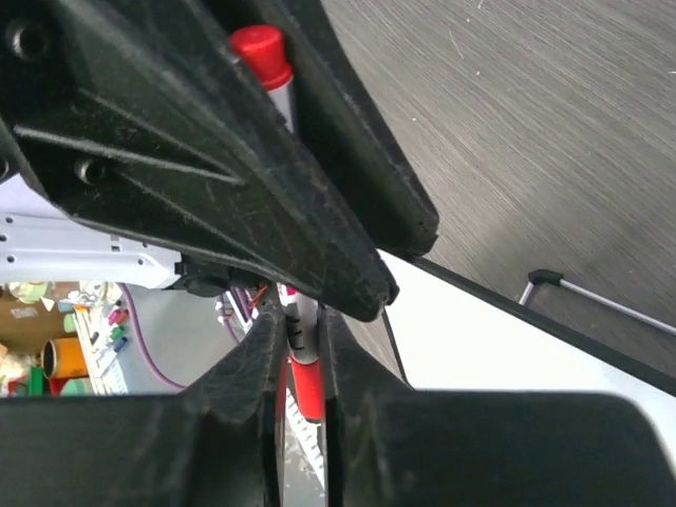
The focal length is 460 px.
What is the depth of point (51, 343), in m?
2.76
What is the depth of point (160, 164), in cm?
8.4
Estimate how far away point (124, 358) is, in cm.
85.2
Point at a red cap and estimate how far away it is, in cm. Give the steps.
Position in the image: (256, 41)
Edges: (246, 28), (288, 79)
Span in the image = sqrt((288 - 246)^2 + (79 - 28)^2) = 66 px
Physical span: about 1.1 cm
Distance from the camera = focal length * physical span / span in the image = 460 * 1.1 / 66 = 7.7 cm
